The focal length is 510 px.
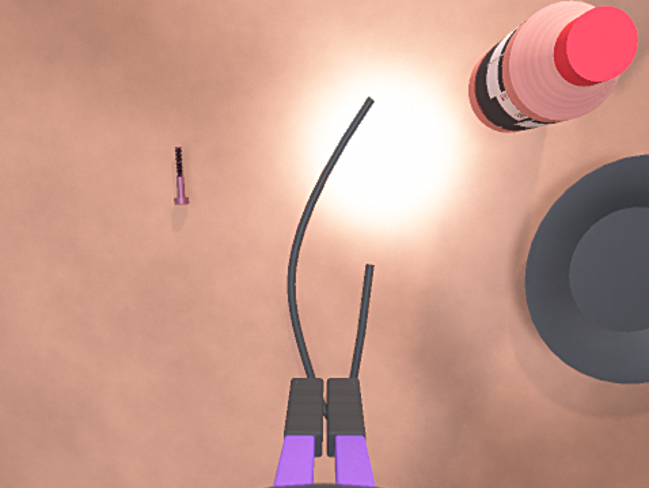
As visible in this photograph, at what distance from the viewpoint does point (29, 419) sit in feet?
1.201

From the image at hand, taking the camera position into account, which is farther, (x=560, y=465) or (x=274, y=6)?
(x=560, y=465)

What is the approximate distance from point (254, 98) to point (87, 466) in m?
0.291

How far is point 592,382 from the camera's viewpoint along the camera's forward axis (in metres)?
0.354

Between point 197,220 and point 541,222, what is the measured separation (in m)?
0.225

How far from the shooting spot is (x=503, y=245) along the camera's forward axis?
0.342m

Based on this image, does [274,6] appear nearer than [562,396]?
Yes

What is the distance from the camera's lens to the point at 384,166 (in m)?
0.336

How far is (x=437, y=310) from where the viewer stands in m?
0.349

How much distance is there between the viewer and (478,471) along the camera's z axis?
365 mm

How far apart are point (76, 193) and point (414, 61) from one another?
23.8 cm

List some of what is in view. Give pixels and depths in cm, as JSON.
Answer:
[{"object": "bottle", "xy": [553, 67], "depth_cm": 23.3}, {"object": "plate", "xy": [642, 268], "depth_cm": 33.8}, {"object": "bolt", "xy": [179, 180], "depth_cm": 33.3}]

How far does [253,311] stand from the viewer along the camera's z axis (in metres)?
0.352

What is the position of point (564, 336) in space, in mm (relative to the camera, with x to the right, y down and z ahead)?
(162, 62, 337)

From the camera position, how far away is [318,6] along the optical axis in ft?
1.064

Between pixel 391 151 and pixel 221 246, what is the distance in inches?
5.12

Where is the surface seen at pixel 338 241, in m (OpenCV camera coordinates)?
(0.010, -0.002, 0.344)
